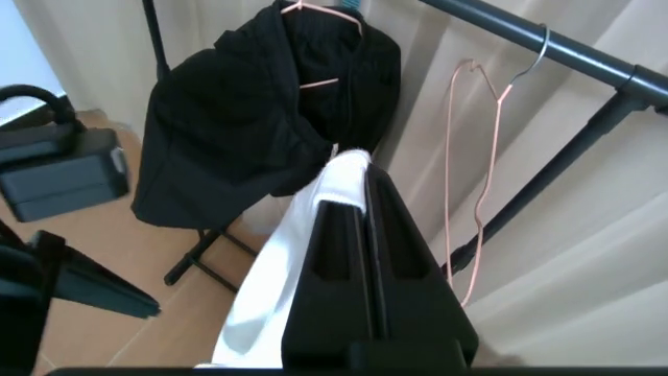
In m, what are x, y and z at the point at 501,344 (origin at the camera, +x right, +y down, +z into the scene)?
(0.546, 0.501, 1.081)

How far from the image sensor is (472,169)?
0.73 m

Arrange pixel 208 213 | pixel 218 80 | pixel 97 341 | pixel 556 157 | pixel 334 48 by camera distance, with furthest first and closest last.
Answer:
pixel 97 341 > pixel 208 213 > pixel 334 48 > pixel 218 80 > pixel 556 157

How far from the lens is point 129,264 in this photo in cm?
130.0

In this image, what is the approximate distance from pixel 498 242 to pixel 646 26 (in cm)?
55.7

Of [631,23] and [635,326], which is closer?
[631,23]

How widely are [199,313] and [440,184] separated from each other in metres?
0.98

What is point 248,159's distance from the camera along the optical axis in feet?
1.88

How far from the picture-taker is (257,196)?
69.3cm

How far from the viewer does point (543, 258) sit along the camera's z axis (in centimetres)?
76.2

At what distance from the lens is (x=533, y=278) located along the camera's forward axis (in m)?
0.83

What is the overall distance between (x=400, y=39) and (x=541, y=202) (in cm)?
45.7

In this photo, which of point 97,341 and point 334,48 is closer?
point 334,48

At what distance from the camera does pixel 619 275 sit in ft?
2.30

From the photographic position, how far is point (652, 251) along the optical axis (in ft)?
2.08

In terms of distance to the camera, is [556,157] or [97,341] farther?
[97,341]

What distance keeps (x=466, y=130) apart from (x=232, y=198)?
0.49 meters

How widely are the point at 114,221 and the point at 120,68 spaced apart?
0.61 m

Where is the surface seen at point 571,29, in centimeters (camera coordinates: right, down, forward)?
(34.4, -22.8, 48.1)

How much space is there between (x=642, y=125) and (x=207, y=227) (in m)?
0.80

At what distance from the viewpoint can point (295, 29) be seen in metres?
0.48

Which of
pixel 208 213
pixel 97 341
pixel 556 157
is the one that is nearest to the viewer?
pixel 556 157

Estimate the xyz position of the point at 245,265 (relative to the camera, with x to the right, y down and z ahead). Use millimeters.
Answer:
(-350, 314, 1377)
